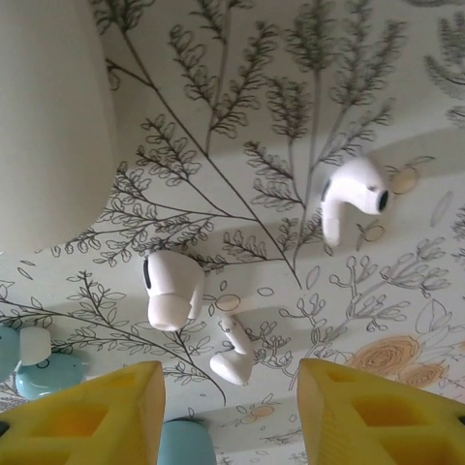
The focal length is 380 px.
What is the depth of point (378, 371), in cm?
19.2
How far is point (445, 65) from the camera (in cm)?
9.1
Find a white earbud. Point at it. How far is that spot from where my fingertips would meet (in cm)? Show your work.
Where the fingertips would meet: at (231, 376), depth ≈ 9.3 cm
White earbud: at (172, 276), depth ≈ 10.6 cm
Forward = object depth - fingertip depth = 10.6 - 9.3 = 1.3 cm
Right of the fingertips ≈ -1.6 cm
Down from the fingertips ≈ -2.3 cm
Distance = √(forward² + right² + down²) = √(1.3² + (-1.6)² + (-2.3)²) = 3.1 cm
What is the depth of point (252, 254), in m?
0.121
